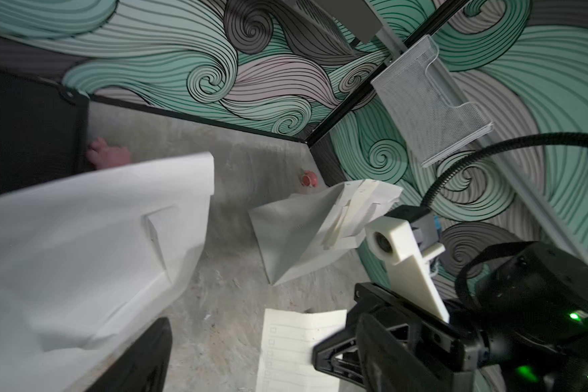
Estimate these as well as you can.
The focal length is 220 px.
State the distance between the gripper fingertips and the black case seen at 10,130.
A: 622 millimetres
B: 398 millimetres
B: 398 millimetres

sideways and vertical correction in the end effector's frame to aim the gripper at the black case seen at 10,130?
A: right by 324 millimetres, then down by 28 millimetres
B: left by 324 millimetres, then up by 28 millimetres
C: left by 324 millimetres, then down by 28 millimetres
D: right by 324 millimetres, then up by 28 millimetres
B: left by 324 millimetres, then up by 28 millimetres

